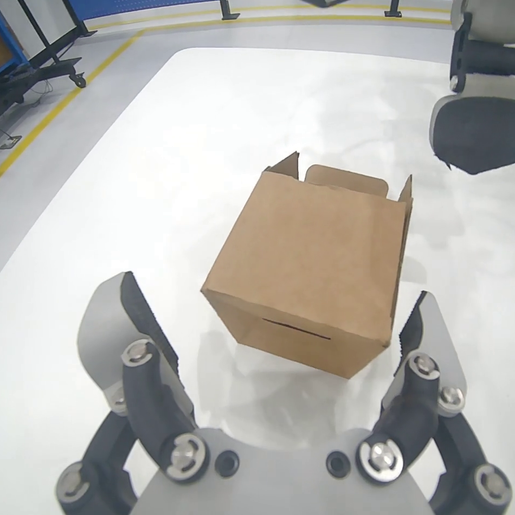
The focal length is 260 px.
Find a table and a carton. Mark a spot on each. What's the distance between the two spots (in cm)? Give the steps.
Table: pixel (279, 100), depth ≈ 33.0 cm
Carton: pixel (313, 272), depth ≈ 10.8 cm
Offset across the image ≈ 23.2 cm
Depth offset = 33.0 - 10.8 = 22.2 cm
Distance = √(offset across the image² + depth offset²) = √(23.2² + 22.2²) = 32.1 cm
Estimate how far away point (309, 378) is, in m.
0.168
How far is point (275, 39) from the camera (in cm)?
189.4
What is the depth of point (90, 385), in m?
0.167
